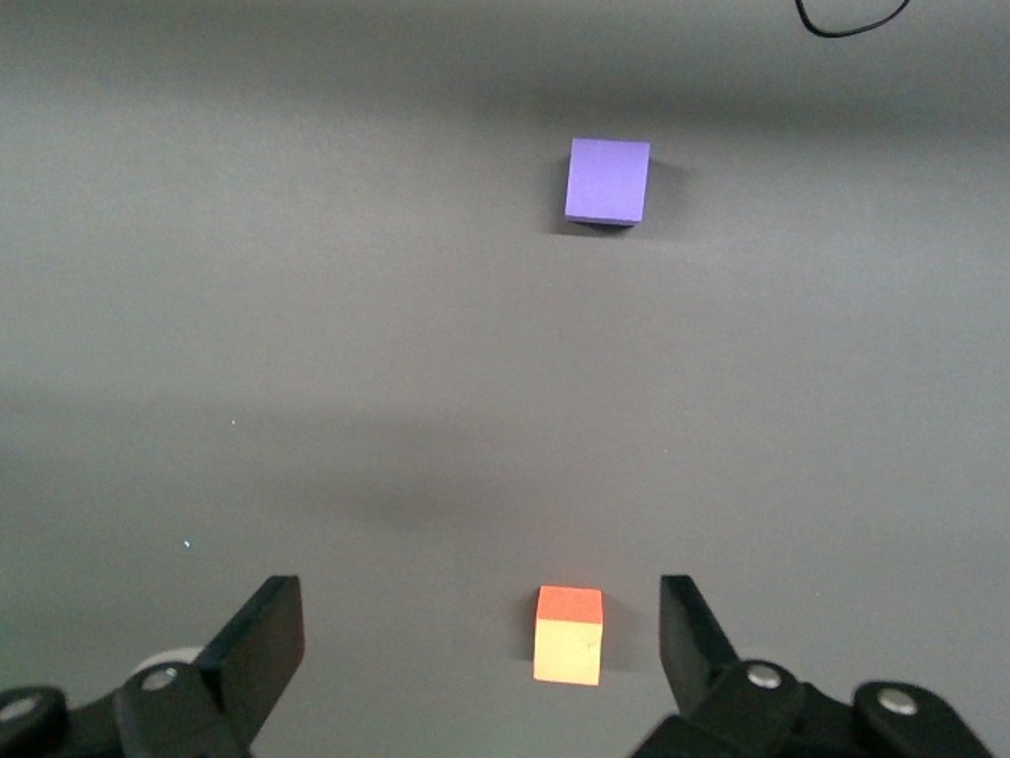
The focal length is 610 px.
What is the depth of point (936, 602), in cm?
56.2
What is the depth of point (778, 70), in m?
0.501
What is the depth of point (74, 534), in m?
0.665
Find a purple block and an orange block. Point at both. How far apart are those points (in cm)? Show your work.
Purple block: at (608, 169), depth ≈ 48.3 cm
Orange block: at (570, 611), depth ≈ 56.7 cm
Offset across the image ≈ 38.3 cm
Depth offset = 56.7 − 48.3 = 8.4 cm
Straight-line distance = √(offset across the image² + depth offset²) = √(38.3² + 8.4²) = 39.2 cm
